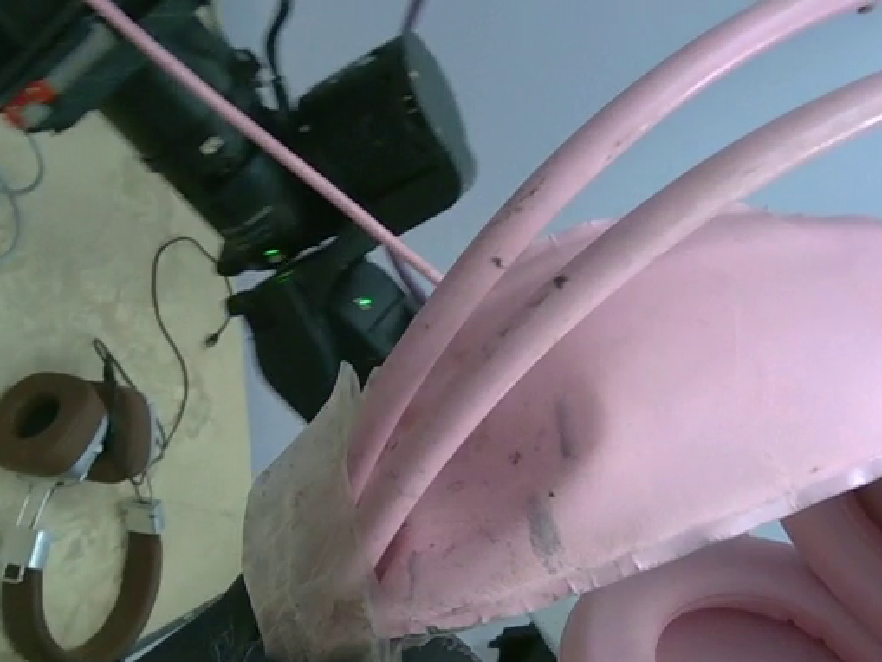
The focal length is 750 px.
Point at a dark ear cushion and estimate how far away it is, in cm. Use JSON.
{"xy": [42, 420], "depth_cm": 50.7}
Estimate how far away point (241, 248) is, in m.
0.336
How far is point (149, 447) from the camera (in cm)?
55.7
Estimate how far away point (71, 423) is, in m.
0.488
